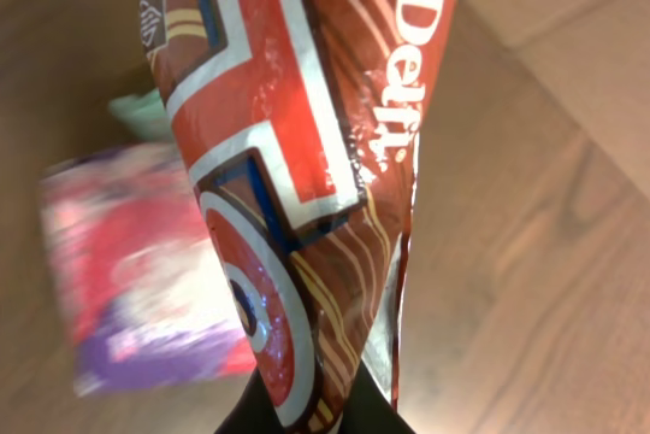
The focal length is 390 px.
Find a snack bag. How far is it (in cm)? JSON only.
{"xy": [151, 315], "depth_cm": 17.9}
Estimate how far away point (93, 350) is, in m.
0.187
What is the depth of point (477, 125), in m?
0.328
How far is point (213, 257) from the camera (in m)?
0.178
